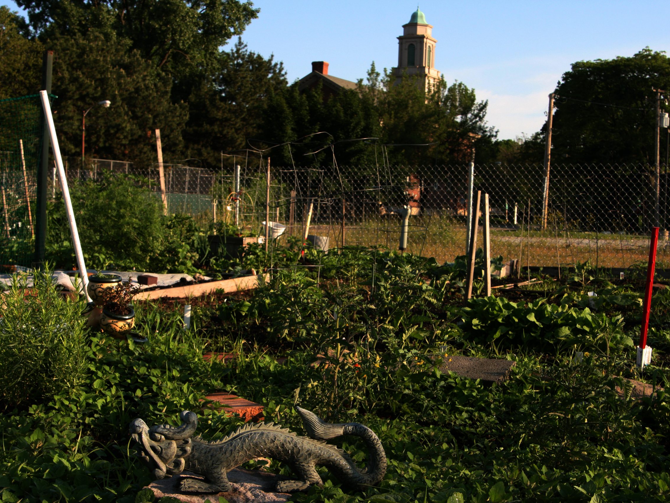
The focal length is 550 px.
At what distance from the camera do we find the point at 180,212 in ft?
30.2

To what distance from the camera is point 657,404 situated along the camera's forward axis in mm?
2910

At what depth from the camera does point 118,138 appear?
89.1 ft

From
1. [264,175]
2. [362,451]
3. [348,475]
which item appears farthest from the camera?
[264,175]

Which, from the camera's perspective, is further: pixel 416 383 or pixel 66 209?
pixel 66 209

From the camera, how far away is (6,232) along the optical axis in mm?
6879

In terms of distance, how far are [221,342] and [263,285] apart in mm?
870

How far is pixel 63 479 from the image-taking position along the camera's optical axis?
7.15ft

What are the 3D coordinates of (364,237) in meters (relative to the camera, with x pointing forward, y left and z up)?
(9.95, -0.53, 0.25)

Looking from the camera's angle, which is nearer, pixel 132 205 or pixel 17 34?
pixel 132 205

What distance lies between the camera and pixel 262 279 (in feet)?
16.5

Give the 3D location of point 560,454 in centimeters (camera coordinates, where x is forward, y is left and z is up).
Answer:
(230, -94, -84)

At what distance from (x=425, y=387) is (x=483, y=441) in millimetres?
606

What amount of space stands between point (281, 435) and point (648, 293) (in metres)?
2.65

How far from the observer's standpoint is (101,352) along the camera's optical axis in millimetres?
3110

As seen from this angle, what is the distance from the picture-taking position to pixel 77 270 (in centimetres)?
584

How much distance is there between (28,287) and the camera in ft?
11.2

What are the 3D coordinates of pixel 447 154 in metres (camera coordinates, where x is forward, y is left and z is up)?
(33.47, -6.83, 5.87)

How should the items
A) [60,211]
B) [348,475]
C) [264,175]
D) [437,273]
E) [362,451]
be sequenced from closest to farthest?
1. [348,475]
2. [362,451]
3. [437,273]
4. [60,211]
5. [264,175]

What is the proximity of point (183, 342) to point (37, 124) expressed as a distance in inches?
196

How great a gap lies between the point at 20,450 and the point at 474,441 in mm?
1994

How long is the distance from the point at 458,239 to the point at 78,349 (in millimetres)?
8372

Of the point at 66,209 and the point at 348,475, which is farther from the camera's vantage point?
the point at 66,209
